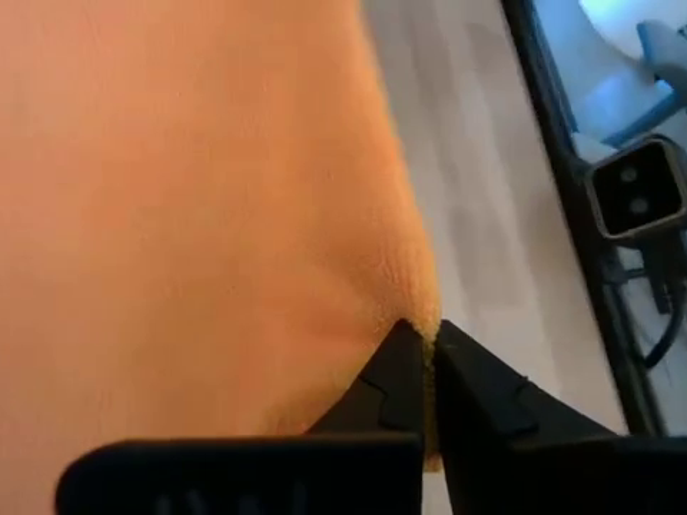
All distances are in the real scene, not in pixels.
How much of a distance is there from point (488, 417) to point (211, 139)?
12.6 centimetres

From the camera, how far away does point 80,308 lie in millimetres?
120

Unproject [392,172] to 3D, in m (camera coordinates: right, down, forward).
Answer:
(0.014, -0.024, 0.129)

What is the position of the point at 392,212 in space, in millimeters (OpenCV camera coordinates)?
(13, -12, 121)

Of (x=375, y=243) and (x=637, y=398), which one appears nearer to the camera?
(x=375, y=243)

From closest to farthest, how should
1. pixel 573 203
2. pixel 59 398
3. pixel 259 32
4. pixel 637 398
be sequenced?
pixel 59 398
pixel 259 32
pixel 637 398
pixel 573 203

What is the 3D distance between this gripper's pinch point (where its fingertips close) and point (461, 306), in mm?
83

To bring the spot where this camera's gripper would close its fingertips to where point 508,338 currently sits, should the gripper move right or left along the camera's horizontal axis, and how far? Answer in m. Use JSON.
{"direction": "right", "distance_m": 0.052}

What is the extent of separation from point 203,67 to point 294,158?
0.048 meters

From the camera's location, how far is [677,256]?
8.69 inches

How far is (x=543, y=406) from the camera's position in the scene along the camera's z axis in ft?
0.205

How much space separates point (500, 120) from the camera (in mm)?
251

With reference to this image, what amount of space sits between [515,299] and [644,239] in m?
0.085

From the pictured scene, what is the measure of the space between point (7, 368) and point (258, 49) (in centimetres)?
12.1

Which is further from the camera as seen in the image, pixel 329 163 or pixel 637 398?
pixel 637 398

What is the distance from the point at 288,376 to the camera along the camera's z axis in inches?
4.84

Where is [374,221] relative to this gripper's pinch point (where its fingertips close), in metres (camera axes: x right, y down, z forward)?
(-0.011, -0.030, 0.014)

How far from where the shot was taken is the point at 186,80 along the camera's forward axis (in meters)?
0.158

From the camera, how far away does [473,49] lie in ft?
0.857

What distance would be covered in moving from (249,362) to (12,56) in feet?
0.349

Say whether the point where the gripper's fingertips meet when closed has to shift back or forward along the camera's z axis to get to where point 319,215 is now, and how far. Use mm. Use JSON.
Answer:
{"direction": "forward", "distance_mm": 28}

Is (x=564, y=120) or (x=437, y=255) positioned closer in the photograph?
(x=437, y=255)

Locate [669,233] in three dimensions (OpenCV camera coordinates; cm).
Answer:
(16.3, -1.2, 21.8)

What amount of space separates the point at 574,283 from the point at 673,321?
5.5 cm

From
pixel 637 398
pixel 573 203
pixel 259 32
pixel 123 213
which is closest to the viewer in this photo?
pixel 123 213

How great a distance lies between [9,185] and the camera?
12.2cm

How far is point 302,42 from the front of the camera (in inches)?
6.35
